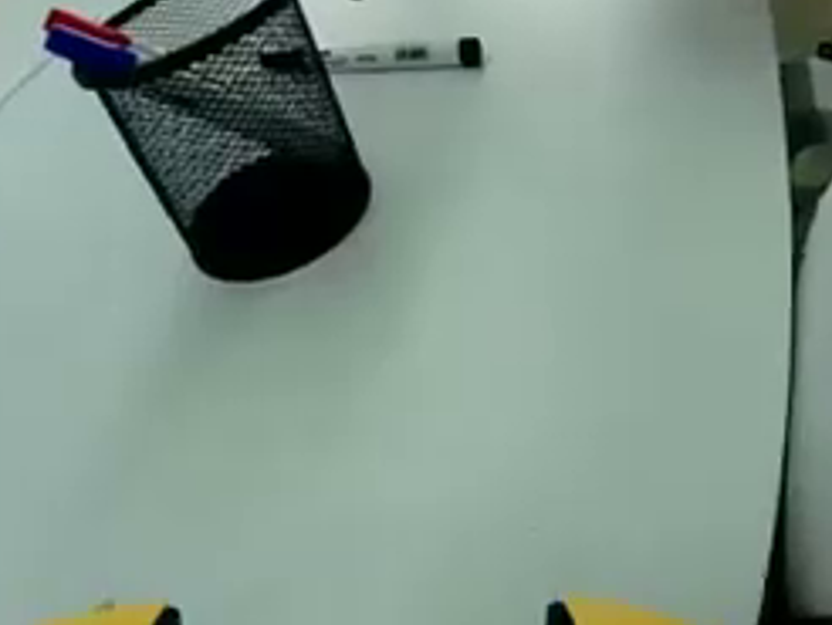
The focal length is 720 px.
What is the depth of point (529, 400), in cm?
19.8
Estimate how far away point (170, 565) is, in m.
0.193
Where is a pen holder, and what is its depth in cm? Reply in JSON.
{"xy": [231, 119], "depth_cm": 23.0}
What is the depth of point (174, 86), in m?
0.215
